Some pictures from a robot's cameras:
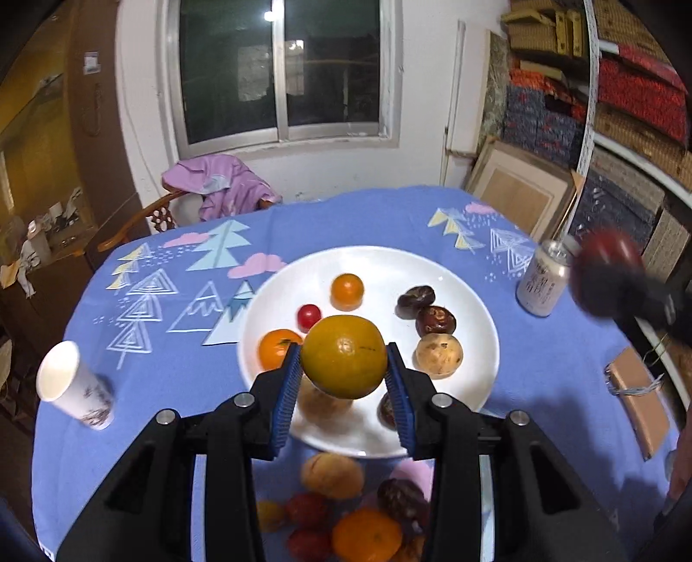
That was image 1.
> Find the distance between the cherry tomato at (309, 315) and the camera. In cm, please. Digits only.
26.8
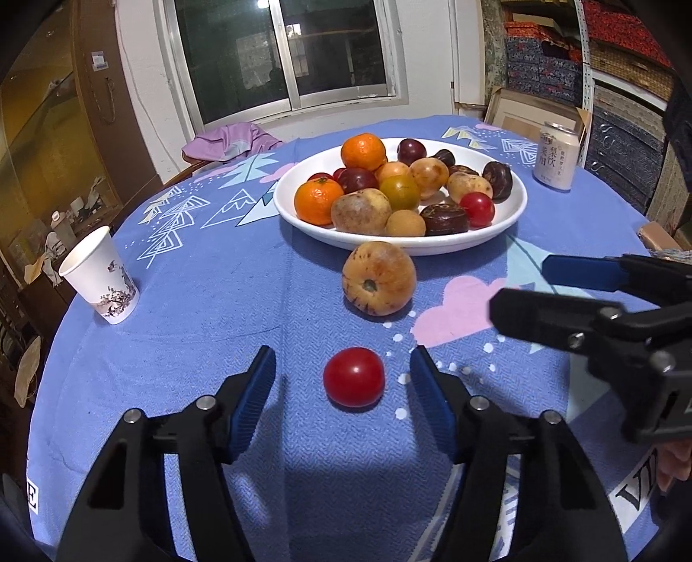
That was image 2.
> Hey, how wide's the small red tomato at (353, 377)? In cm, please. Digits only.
2.9
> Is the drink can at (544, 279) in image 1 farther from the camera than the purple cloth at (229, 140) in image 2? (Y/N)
N
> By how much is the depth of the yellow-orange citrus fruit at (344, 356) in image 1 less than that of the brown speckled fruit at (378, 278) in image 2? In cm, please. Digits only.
5.0
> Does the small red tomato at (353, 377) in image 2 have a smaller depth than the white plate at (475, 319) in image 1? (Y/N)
Y
